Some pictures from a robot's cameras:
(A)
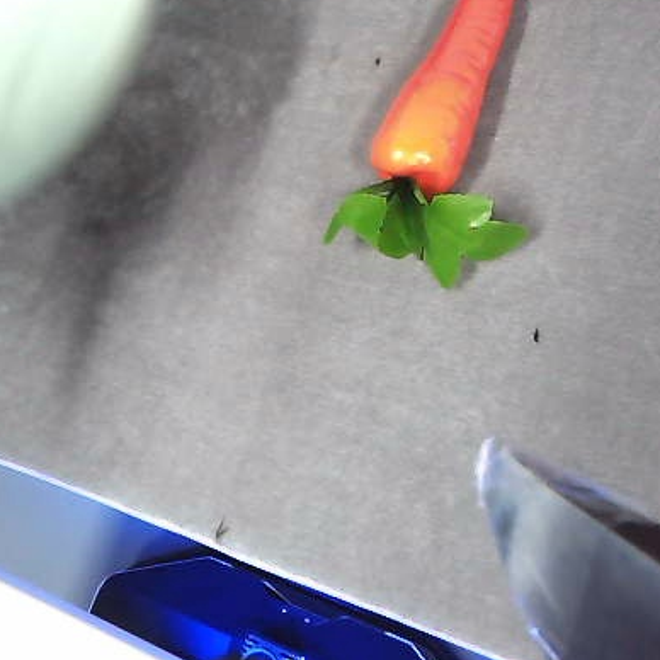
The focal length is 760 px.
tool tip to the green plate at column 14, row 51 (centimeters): 31.1
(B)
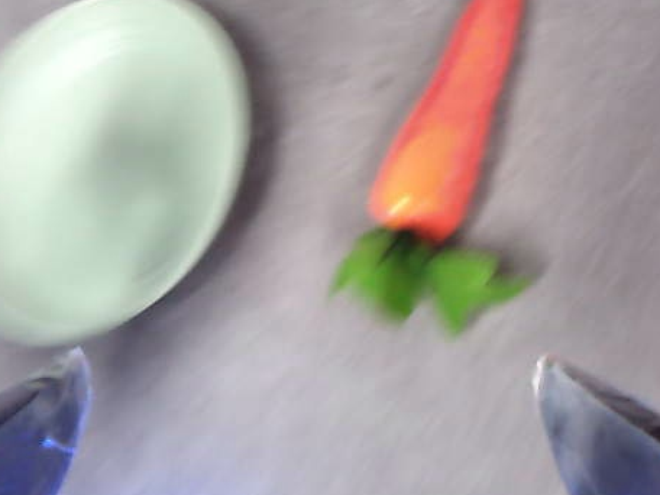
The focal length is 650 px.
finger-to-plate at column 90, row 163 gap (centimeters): 30.3
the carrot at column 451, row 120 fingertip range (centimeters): 18.9
